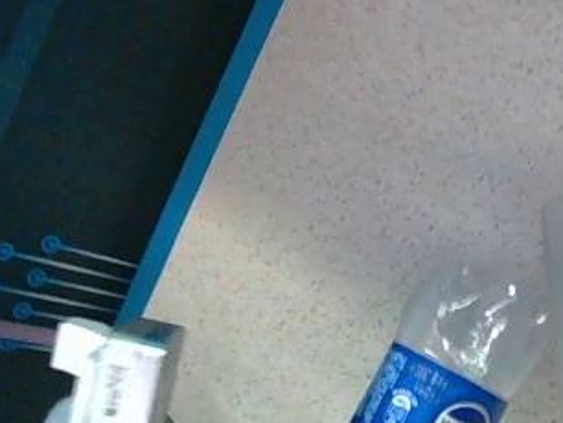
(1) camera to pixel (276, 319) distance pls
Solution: 587 millimeters.
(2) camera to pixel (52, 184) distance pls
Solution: 736 millimeters.
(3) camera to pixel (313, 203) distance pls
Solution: 595 millimeters.
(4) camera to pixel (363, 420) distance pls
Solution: 295 millimeters.
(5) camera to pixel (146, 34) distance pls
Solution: 736 millimeters.
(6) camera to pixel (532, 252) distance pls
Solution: 420 millimeters.
